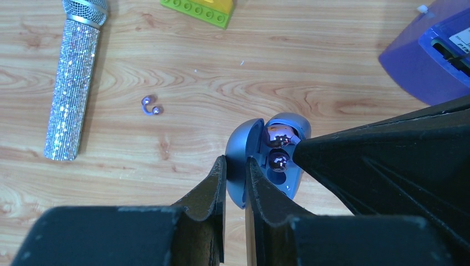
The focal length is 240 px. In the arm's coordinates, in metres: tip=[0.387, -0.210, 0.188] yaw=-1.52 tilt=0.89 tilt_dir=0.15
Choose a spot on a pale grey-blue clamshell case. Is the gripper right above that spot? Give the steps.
Pale grey-blue clamshell case: pixel (244, 160)
Spot straight below the gripper: (253, 147)
Error right in the picture ~ 0.006 m, after correcting for the viewing angle (in raw pixels, the point is left of the landing spot)
Error up in the picture ~ 0.004 m
Picture right, in the arm's axes = (cos(yaw), sin(yaw)) = (cos(-1.52), sin(-1.52)) = (0.051, -0.999)
Picture up, in the arm's axes = (-sin(yaw), cos(yaw)) = (0.999, 0.051)
Move = error right * picture right + error up * picture up = 0.006 * (0.051, -0.999) + 0.004 * (0.999, 0.051) = (0.004, -0.006) m
Goal = tip + move = (0.387, -0.210) + (0.004, -0.006) = (0.391, -0.216) m
Distance to move = sqrt(0.004**2 + (-0.006)**2) = 0.007 m
Lined up (within 0.02 m)? 0.007 < 0.02, so yes
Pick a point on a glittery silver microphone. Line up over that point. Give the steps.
Glittery silver microphone: pixel (75, 83)
Spot straight below the gripper: (253, 147)
Error right in the picture ~ -0.234 m
Error up in the picture ~ 0.083 m
Picture right, in the arm's axes = (cos(yaw), sin(yaw)) = (cos(-1.52), sin(-1.52)) = (0.051, -0.999)
Picture up, in the arm's axes = (-sin(yaw), cos(yaw)) = (0.999, 0.051)
Move = error right * picture right + error up * picture up = -0.234 * (0.051, -0.999) + 0.083 * (0.999, 0.051) = (0.071, 0.238) m
Goal = tip + move = (0.387, -0.210) + (0.071, 0.238) = (0.458, 0.028) m
Distance to move = sqrt(0.071**2 + 0.238**2) = 0.248 m
Lined up to begin with (within 0.02 m)? 0.248 >= 0.02, so no
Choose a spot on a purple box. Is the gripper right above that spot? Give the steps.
Purple box: pixel (433, 52)
Spot straight below the gripper: (253, 147)
Error right in the picture ~ 0.178 m
Error up in the picture ~ 0.100 m
Picture right, in the arm's axes = (cos(yaw), sin(yaw)) = (cos(-1.52), sin(-1.52)) = (0.051, -0.999)
Picture up, in the arm's axes = (-sin(yaw), cos(yaw)) = (0.999, 0.051)
Move = error right * picture right + error up * picture up = 0.178 * (0.051, -0.999) + 0.100 * (0.999, 0.051) = (0.109, -0.173) m
Goal = tip + move = (0.387, -0.210) + (0.109, -0.173) = (0.496, -0.383) m
Distance to move = sqrt(0.109**2 + (-0.173)**2) = 0.204 m
Lined up (within 0.02 m)? 0.204 >= 0.02, so no
